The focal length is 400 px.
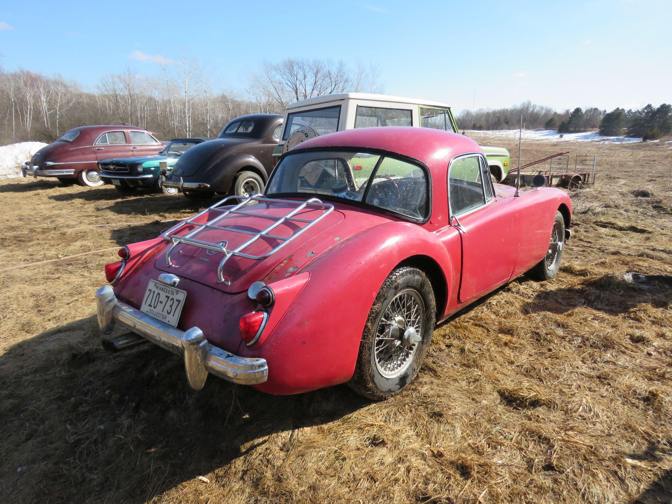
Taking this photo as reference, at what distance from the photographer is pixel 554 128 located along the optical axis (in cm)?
5453

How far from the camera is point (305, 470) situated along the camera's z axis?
192 cm

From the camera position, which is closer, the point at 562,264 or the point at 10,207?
the point at 562,264

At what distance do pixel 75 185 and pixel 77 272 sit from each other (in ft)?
32.5

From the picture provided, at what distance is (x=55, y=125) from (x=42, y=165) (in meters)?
36.0

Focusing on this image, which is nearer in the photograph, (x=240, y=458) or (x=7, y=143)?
(x=240, y=458)

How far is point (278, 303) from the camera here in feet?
6.15

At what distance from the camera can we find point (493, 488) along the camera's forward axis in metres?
1.78

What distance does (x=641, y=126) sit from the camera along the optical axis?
1542 inches

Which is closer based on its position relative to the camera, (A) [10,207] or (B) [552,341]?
(B) [552,341]

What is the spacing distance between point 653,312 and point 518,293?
1082 mm

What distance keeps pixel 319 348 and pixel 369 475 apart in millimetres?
638

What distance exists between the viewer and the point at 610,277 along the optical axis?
4.11 meters

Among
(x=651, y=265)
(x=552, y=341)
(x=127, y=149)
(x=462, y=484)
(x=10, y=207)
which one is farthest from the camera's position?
(x=127, y=149)

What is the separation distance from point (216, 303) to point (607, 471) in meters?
2.07

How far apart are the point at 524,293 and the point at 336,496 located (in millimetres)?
2986

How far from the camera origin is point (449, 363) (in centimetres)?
280

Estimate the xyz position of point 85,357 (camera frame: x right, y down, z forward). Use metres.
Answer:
(-1.88, 0.79, 2.96)

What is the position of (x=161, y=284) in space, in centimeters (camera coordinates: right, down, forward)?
(-104, 19, 236)

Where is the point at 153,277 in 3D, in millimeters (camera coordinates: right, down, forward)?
(-1150, 161, 2490)

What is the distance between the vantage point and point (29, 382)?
2682 mm

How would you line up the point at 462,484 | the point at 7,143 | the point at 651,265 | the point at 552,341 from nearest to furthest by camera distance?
the point at 462,484
the point at 552,341
the point at 651,265
the point at 7,143

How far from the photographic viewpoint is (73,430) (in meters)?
2.25
